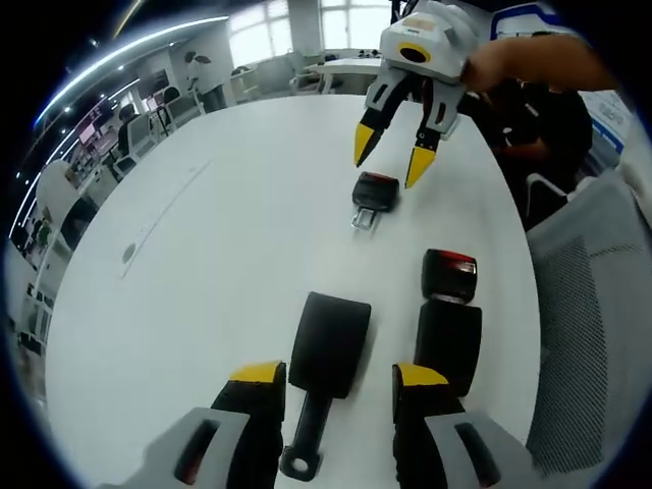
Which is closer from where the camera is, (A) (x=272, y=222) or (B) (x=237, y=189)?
(A) (x=272, y=222)

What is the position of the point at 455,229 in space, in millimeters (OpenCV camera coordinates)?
(142, -35, 225)

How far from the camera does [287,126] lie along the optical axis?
395mm

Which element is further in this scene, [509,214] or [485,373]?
[509,214]

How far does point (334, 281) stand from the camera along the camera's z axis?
200mm

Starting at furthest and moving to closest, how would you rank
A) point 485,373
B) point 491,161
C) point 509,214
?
point 491,161 → point 509,214 → point 485,373

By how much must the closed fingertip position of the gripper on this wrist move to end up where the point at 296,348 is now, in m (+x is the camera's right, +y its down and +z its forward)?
(-0.030, 0.005, 0.027)

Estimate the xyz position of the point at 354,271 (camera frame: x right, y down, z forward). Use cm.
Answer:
(1.8, 1.1, 20.4)

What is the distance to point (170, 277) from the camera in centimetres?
21.2

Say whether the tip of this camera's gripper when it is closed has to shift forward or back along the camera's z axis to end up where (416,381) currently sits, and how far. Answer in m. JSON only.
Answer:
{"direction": "back", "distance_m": 0.034}

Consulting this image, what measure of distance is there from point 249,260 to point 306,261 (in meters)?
0.063

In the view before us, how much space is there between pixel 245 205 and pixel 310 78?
243.7cm

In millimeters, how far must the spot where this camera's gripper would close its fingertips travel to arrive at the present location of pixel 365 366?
54

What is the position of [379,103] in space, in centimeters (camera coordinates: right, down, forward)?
(4.8, -16.7, 18.4)

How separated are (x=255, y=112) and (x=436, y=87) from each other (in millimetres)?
543

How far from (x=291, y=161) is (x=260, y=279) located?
0.672ft

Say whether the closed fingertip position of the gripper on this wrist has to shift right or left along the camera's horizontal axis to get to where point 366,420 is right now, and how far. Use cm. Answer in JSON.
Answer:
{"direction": "right", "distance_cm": 2.1}

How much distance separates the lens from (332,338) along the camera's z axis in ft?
0.472

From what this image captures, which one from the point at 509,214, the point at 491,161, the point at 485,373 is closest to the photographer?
the point at 485,373

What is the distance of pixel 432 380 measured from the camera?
8.1cm

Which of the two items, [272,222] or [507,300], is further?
[272,222]

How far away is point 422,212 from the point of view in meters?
0.241

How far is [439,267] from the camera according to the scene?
0.562ft

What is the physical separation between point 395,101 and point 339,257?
0.619ft

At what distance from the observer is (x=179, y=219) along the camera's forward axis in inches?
10.46

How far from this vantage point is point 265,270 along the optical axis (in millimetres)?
210

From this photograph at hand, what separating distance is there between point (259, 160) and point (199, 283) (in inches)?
9.05
